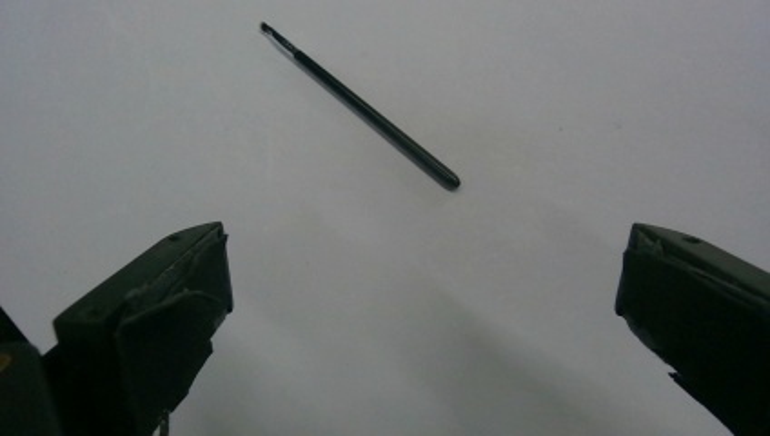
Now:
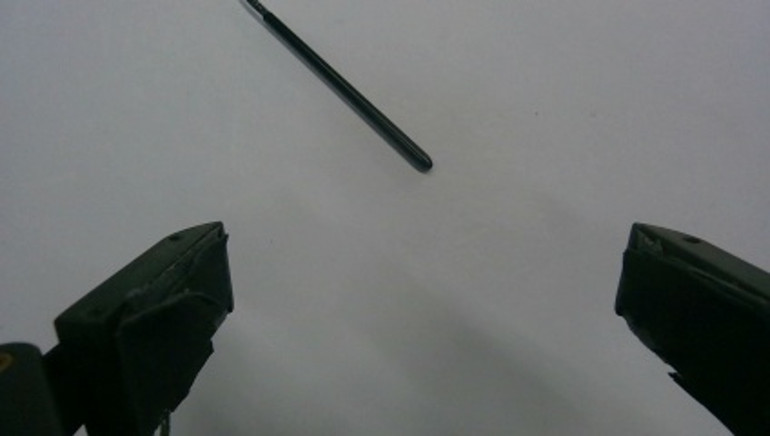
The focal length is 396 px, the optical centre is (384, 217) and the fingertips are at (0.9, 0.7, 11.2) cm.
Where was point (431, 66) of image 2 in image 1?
[453, 90]
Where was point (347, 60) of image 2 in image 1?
[373, 90]
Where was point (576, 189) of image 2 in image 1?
[604, 200]
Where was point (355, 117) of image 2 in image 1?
[383, 142]
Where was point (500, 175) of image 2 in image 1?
[527, 189]
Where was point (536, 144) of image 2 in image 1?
[561, 158]
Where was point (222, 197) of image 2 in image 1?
[259, 220]
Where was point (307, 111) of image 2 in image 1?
[337, 139]
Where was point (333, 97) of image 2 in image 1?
[361, 124]
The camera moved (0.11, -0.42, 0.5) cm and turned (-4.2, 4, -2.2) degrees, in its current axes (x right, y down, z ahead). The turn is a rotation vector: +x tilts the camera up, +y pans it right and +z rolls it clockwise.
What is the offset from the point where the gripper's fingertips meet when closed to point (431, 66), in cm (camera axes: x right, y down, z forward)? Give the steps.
Same point in image 1: (453, 90)
Lens distortion: small
With the camera's turn undone = (453, 90) rotated by (4.2, -4, 2.2) degrees = (432, 61)
Disparity in y = 61 - 66 = -5 px, too small to triangulate
Depth by eye ≈ 18.8 cm
Right of the camera = (x - centre x) × depth / focal length = (431 - 384) × 18.8 / 396 = 2.2 cm
Down from the camera = (y - centre y) × depth / focal length = (66 - 217) × 18.8 / 396 = -7.2 cm
Offset = (right, down, depth) - fingertips = (2.2, -7.2, 18.8) - (0.9, 0.7, 11.2) = (1.3, -7.9, 7.6) cm
Is that point where the fingertips would close? no
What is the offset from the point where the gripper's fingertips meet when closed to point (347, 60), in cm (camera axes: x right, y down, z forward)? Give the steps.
Same point in image 1: (373, 90)
Lens distortion: small
With the camera's turn undone = (373, 90) rotated by (4.2, -4, 2.2) degrees = (350, 56)
Disparity in y = 56 - 60 = -4 px, too small to triangulate
Depth by eye ≈ 18.9 cm
Right of the camera = (x - centre x) × depth / focal length = (347 - 384) × 18.9 / 396 = -1.8 cm
Down from the camera = (y - centre y) × depth / focal length = (60 - 217) × 18.9 / 396 = -7.5 cm
Offset = (right, down, depth) - fingertips = (-1.8, -7.5, 18.9) - (0.9, 0.7, 11.2) = (-2.7, -8.2, 7.7) cm
Is that point where the fingertips would close? no
